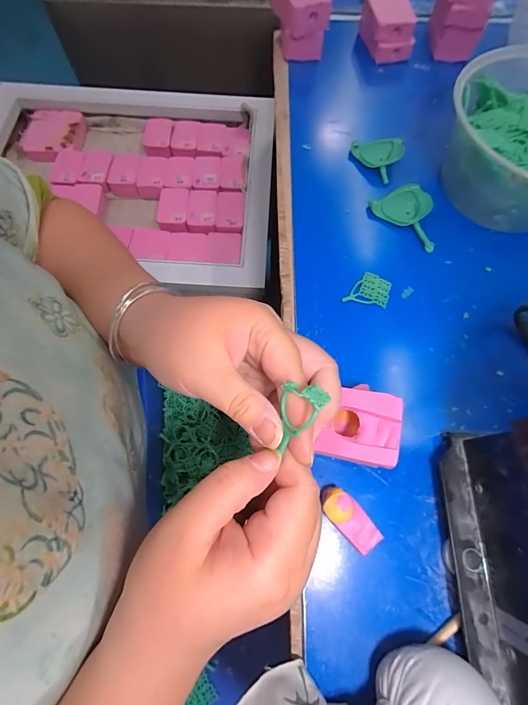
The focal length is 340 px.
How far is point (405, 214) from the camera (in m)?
0.314
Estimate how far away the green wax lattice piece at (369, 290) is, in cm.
29.7
